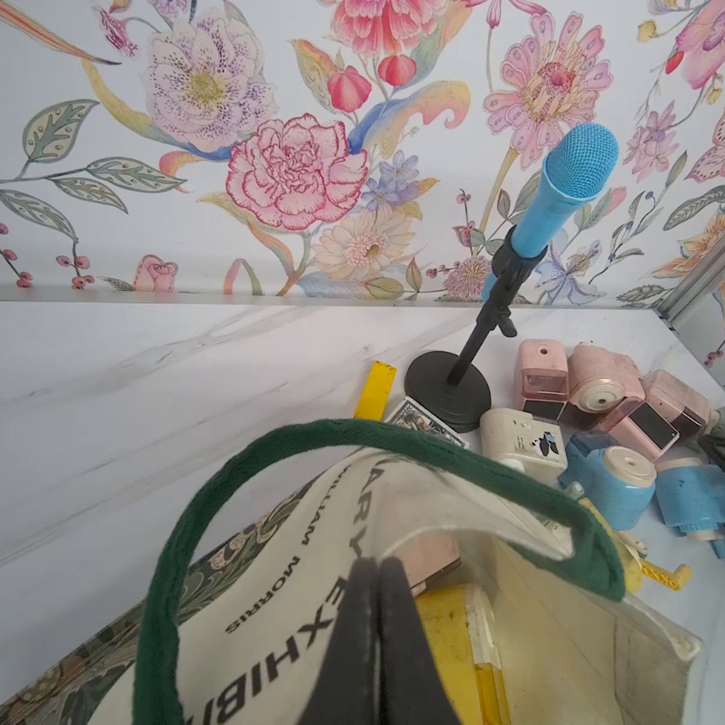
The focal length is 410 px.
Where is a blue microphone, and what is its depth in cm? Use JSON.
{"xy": [447, 386], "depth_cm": 49.4}
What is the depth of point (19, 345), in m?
0.413
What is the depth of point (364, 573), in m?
0.088
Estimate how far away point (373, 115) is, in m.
0.433
